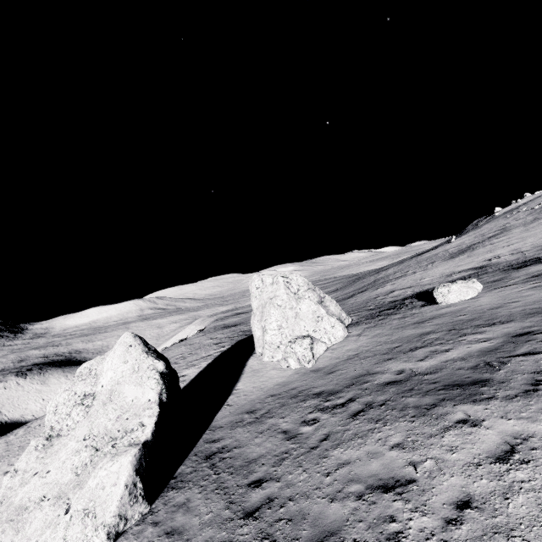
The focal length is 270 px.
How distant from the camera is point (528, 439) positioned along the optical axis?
553cm

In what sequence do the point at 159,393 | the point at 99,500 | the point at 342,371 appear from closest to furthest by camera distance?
the point at 99,500
the point at 159,393
the point at 342,371

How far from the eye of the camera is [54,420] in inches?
441

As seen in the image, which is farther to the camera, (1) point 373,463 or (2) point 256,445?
(2) point 256,445

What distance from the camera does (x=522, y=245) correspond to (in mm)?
27938

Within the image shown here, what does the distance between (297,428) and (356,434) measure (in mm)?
2538

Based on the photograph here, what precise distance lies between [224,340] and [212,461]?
27336mm

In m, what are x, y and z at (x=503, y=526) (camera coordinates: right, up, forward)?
(3.78, -4.15, 4.40)

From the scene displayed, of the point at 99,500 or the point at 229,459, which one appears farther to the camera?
the point at 229,459

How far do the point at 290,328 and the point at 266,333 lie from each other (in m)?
1.56

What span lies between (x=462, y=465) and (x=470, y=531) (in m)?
1.29

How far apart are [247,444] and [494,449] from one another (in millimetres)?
7745

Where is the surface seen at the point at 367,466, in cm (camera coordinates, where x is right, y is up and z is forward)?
(237, -481, 668)

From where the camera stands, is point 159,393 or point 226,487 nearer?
point 226,487

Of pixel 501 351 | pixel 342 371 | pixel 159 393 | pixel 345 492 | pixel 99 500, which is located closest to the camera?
pixel 345 492

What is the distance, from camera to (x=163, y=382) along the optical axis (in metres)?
11.7

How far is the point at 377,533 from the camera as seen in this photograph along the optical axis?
509 centimetres

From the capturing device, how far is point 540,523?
167 inches

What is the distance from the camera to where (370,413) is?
862 cm

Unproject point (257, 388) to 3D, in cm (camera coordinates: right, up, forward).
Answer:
(-82, -685, 1584)

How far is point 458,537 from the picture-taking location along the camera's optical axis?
4.51m

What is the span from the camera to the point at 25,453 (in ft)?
33.2

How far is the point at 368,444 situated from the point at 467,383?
3.55 meters
